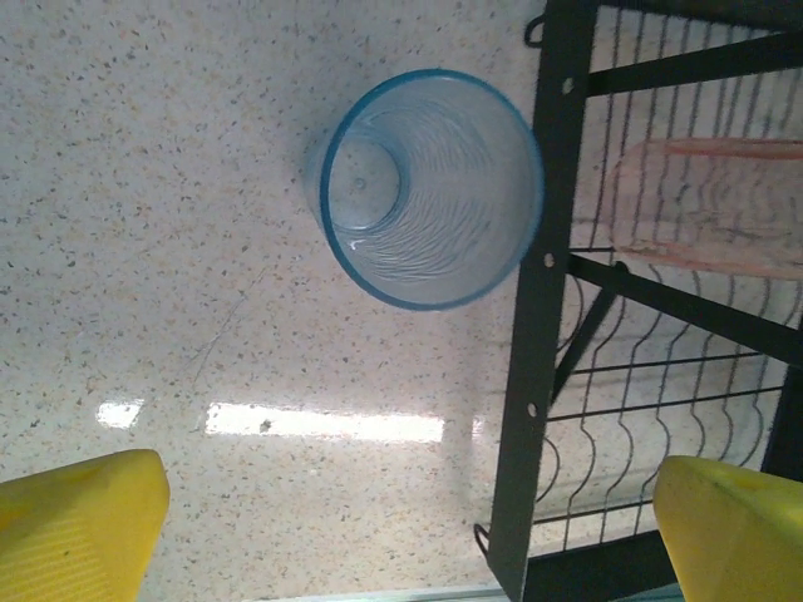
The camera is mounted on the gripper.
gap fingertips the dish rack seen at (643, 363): 14.4 inches.
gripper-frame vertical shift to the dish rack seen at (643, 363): Down by 6.1 inches.
